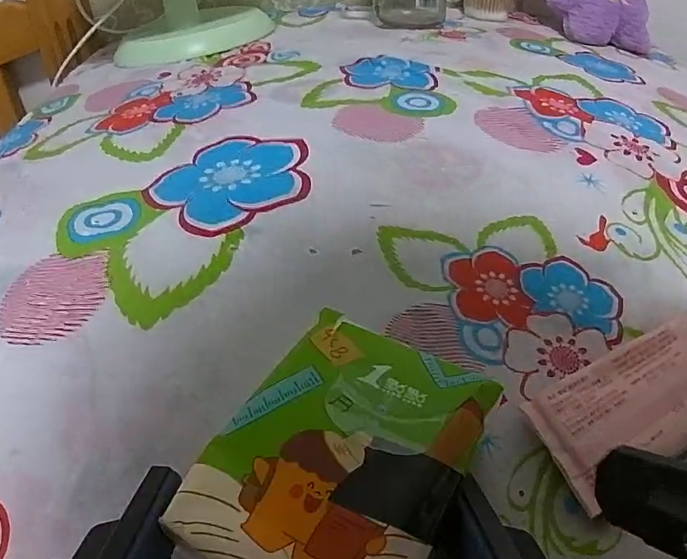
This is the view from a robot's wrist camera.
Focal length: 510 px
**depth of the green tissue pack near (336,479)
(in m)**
About 0.096 metres.

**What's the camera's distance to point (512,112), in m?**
It's roughly 0.303 metres from the lens.

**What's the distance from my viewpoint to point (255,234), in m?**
It's roughly 0.210 metres from the lens.

